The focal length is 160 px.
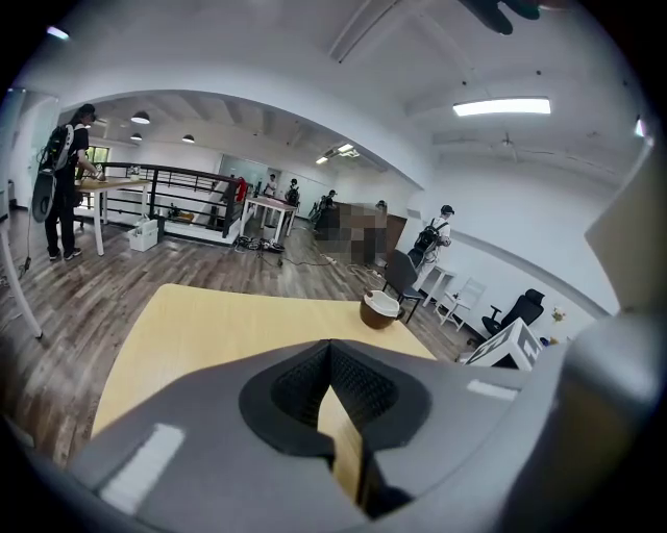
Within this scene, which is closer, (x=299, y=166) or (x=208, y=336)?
(x=208, y=336)

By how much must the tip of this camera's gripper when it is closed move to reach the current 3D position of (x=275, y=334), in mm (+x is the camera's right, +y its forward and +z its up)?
(-125, 206, -102)

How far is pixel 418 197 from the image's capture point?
3.353 meters

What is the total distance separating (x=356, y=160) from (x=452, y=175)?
3.701 meters

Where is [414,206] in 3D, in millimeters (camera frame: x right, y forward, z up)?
(2063, 3443, 1392)

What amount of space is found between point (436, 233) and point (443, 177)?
178.4 cm

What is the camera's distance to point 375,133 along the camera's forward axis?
2309mm

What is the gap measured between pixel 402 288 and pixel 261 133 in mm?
6379

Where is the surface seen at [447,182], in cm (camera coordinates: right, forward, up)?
(265.1, 281.8, 182.3)

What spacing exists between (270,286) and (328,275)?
1090 mm

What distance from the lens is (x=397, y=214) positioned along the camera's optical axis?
14.179ft

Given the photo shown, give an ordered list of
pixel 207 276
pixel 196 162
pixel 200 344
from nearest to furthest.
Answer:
pixel 200 344
pixel 207 276
pixel 196 162

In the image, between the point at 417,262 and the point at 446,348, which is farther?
the point at 417,262

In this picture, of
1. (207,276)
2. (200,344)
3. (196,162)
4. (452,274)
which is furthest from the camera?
(196,162)

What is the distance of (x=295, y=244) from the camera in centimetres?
356.0

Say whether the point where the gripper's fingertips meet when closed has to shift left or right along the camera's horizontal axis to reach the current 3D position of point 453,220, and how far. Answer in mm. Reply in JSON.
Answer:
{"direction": "right", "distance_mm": 2581}

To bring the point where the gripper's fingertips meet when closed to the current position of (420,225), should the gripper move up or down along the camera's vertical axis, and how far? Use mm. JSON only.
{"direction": "up", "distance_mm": 972}

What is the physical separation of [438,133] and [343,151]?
2.825m

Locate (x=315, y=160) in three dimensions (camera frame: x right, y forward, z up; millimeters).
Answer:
(-530, 5250, 3842)

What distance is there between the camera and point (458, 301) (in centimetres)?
214.0

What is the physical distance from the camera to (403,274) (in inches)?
62.88

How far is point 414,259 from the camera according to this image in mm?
2632

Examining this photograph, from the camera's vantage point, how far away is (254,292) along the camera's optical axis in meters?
1.496

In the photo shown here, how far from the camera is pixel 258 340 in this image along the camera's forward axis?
0.289m

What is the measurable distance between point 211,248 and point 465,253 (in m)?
4.441

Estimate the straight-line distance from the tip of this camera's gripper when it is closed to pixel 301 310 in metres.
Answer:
0.316

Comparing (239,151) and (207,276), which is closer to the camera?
(207,276)
